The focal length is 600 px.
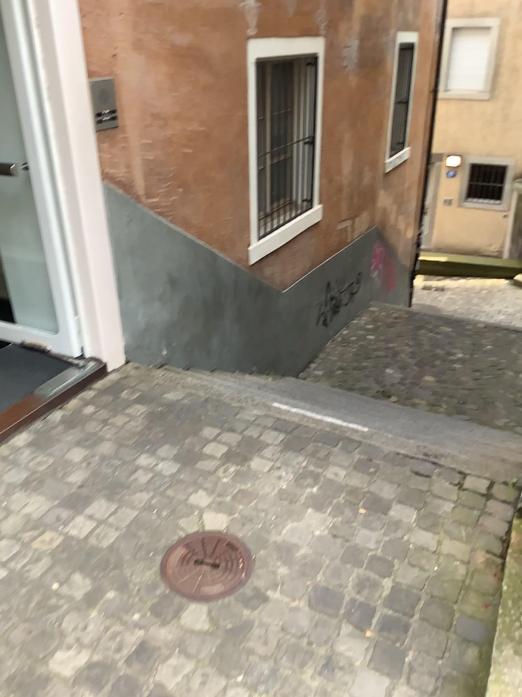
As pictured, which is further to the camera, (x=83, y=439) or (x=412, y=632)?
(x=83, y=439)

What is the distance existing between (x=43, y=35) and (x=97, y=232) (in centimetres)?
86

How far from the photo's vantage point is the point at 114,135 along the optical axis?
2.95 metres

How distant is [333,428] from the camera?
2.80 m

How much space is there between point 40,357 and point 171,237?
102cm

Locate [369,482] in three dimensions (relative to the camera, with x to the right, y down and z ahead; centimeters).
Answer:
(44, 54, 243)

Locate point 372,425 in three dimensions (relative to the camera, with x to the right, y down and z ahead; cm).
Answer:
(66, 45, 357)

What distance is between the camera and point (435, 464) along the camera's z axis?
102 inches

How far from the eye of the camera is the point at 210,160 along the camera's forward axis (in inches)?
150

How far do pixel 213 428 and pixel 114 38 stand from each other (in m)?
1.88

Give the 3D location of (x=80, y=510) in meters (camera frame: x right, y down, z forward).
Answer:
(-0.67, 0.60, 2.25)

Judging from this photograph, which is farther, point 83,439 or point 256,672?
point 83,439

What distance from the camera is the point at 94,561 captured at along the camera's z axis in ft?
6.62

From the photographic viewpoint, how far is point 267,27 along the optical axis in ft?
13.7

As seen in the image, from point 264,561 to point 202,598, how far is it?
0.25 metres

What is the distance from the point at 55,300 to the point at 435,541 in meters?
2.11

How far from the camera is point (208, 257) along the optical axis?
4.02 meters

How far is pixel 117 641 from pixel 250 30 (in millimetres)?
3653

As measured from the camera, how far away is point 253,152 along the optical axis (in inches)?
170

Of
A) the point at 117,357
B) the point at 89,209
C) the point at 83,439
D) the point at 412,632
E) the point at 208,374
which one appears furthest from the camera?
the point at 208,374

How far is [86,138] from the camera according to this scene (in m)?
2.74

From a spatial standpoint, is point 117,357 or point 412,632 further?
point 117,357

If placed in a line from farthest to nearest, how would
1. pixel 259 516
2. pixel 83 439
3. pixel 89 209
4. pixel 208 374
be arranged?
pixel 208 374 → pixel 89 209 → pixel 83 439 → pixel 259 516
